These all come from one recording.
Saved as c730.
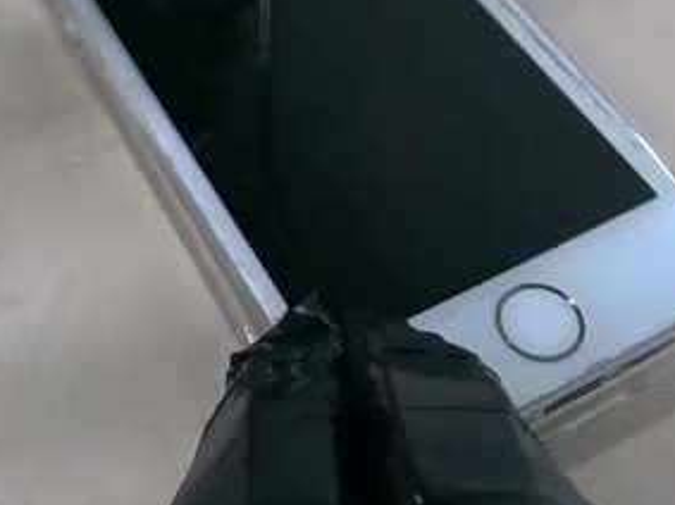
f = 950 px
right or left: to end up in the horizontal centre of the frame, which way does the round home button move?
left
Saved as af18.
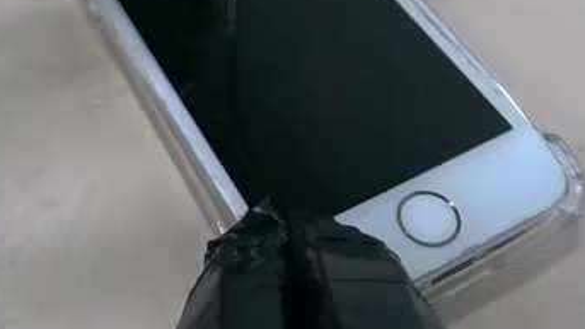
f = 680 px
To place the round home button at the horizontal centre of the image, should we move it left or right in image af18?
left
